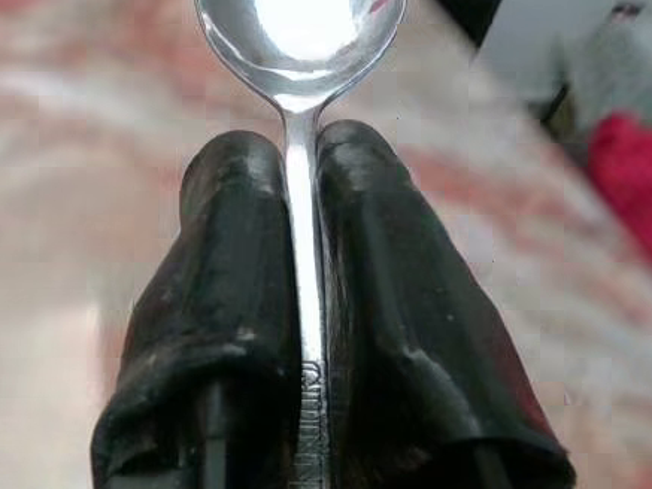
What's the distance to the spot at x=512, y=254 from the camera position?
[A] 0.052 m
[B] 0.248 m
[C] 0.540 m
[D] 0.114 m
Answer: B
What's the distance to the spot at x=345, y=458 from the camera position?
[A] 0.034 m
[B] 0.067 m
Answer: B
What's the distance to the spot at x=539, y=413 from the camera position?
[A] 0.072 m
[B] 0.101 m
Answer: A
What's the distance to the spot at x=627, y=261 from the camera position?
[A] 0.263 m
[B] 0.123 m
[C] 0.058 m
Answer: A
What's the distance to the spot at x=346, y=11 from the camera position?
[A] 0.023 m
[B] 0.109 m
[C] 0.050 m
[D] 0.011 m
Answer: B
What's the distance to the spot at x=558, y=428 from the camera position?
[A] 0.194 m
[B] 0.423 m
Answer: A
